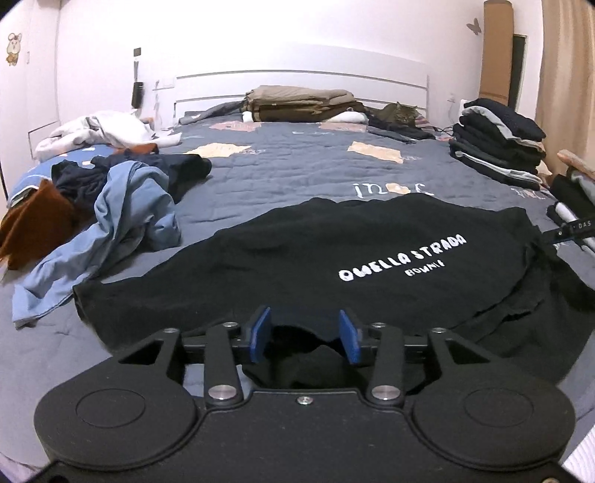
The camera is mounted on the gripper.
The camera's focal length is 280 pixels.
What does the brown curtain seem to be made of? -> Fabric
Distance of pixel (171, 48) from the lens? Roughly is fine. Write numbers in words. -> four feet
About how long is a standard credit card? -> About 8.5 cm
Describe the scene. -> A black garment with white lettering is spread out on a grey-blue bedspread, in front of a dark gripper with blue-tipped fingers. Loose clothes are heaped on the left, while folded stacks sit at the back and on the right. Behind them are a white headboard and a pale wall, with a curtain on the right.
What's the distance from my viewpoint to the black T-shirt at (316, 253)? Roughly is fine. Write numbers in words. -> one foot
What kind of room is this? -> A bedroom
